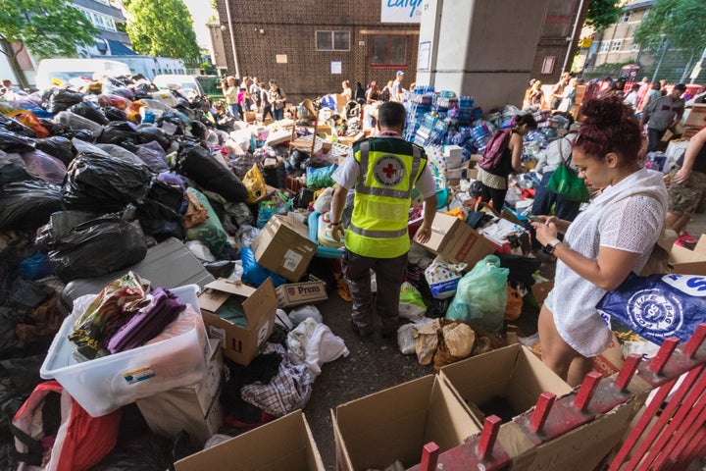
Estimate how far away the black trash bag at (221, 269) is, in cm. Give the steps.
Endpoints: (203, 265), (235, 263)
Real span: about 27.2 cm
Span in pixels = sqrt((235 - 203)^2 + (265 - 263)^2) = 32 px
Focal length: about 330 px
Depth = focal length * real span / span in pixels = 330 * 27.2 / 32 = 280.5 cm
